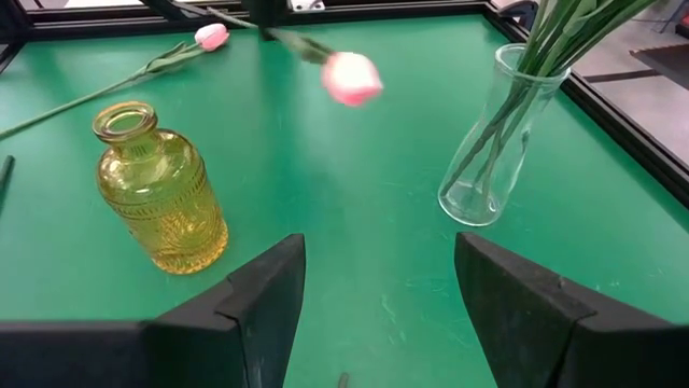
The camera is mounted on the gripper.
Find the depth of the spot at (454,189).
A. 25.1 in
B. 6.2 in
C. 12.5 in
C. 12.5 in

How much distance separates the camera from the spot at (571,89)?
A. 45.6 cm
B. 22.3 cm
A. 45.6 cm

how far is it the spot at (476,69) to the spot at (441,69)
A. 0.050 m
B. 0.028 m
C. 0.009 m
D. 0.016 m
A. 0.050 m

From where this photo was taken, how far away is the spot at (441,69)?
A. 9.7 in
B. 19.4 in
B. 19.4 in

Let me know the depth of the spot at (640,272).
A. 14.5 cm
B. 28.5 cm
B. 28.5 cm

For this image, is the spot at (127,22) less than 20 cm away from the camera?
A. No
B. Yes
A. No

